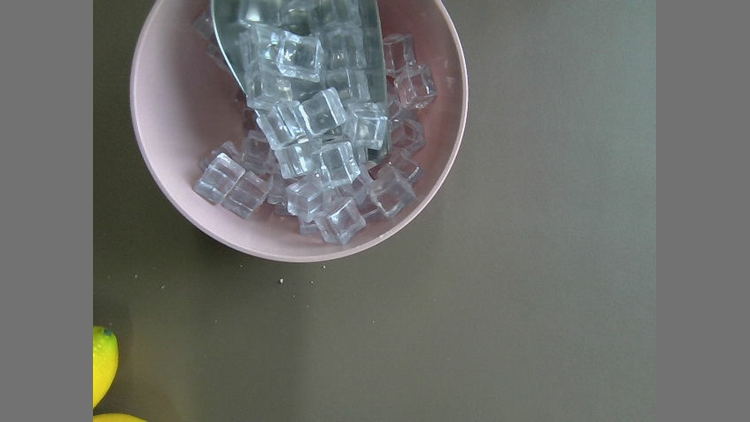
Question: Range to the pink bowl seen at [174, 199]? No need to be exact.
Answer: 9 inches

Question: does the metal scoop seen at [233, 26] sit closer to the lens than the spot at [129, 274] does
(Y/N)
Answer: Y

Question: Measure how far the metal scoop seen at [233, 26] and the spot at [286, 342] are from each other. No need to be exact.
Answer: 10 inches

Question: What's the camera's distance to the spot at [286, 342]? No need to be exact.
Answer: 13 inches

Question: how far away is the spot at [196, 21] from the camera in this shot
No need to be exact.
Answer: 10 inches

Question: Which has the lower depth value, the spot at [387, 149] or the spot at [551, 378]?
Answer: The spot at [387, 149]

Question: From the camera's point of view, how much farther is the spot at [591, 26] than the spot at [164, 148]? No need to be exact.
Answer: 3 inches

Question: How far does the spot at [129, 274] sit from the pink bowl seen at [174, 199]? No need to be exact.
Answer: 6 inches

